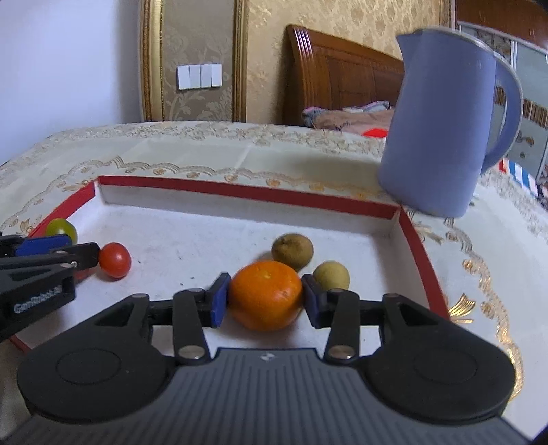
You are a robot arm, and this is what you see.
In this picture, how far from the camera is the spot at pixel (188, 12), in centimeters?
66.1 cm
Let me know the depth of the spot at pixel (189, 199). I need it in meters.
0.237 m
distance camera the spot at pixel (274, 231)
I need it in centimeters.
22.6 cm
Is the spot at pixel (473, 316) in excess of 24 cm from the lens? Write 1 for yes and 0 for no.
0
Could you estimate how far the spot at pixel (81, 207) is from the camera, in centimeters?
21.8 cm
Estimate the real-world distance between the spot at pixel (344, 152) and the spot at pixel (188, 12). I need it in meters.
0.783 m
